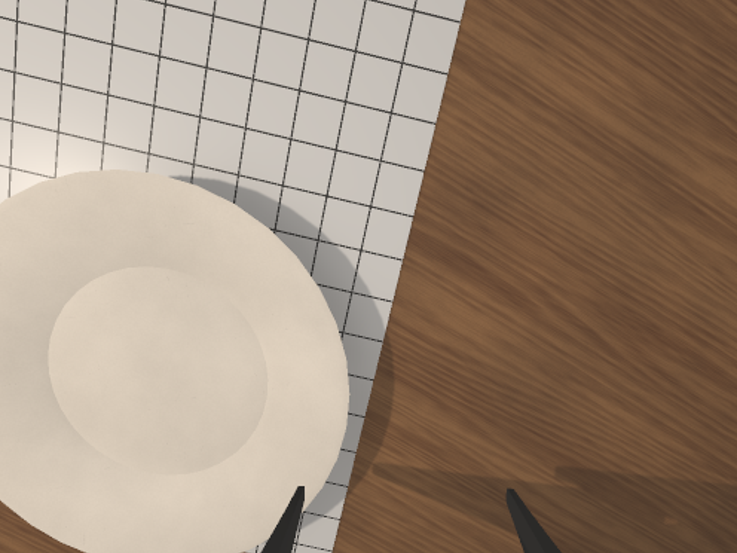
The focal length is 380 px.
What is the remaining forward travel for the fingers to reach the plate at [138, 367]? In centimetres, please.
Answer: The plate at [138, 367]: 2.3 centimetres.
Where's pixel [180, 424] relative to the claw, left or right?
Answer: Left, as far as I can tell.
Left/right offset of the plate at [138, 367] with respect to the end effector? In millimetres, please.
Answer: It comes to 119 millimetres left.
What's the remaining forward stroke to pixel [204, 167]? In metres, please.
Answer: About 0.026 metres.
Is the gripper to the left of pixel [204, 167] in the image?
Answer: no
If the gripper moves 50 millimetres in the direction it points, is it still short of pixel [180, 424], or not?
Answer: no
